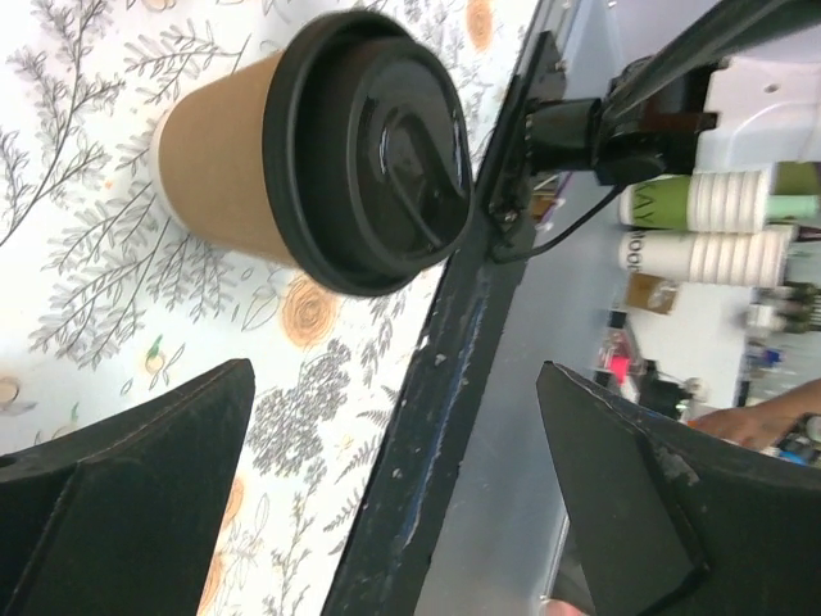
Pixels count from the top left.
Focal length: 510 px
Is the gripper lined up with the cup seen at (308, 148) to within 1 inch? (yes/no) no
